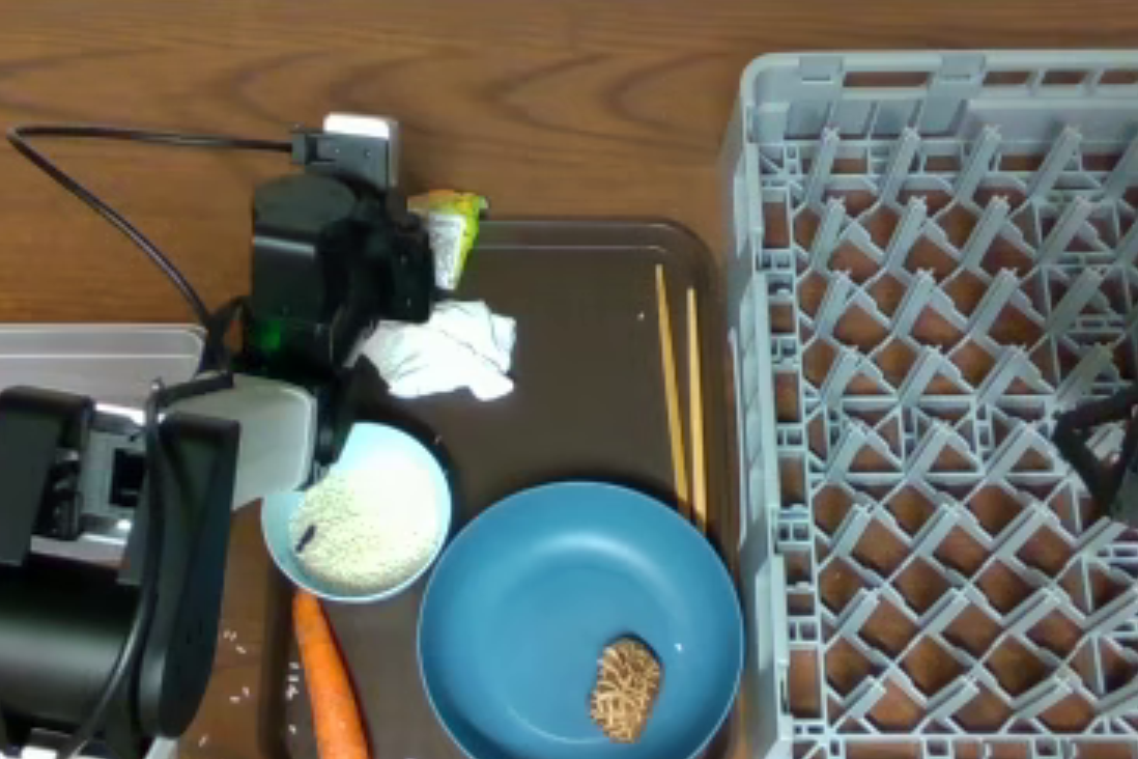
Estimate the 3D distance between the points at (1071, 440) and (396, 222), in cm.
42.2
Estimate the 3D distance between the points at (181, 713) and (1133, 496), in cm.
39.9
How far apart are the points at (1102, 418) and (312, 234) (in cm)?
40.0
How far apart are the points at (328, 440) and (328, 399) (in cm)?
2.7
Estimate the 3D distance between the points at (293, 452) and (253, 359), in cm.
9.4
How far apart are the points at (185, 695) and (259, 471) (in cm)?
16.2
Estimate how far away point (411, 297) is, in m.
0.898
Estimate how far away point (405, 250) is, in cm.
87.5
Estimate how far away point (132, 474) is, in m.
0.571
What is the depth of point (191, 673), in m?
0.556
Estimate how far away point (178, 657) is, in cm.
53.7
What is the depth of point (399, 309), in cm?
90.7
